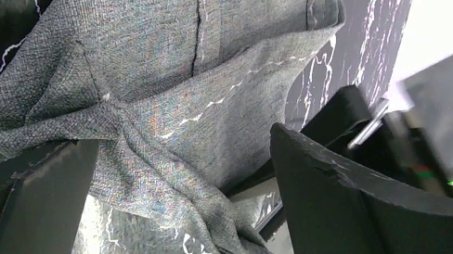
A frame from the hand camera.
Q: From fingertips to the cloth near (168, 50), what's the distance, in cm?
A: Measured from the fingertips, the cloth near (168, 50) is 4.9 cm away.
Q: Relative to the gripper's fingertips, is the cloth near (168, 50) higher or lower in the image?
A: In the image, the cloth near (168, 50) appears higher than the gripper's fingertips.
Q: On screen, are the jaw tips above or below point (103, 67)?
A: In the photo, the jaw tips are below point (103, 67).
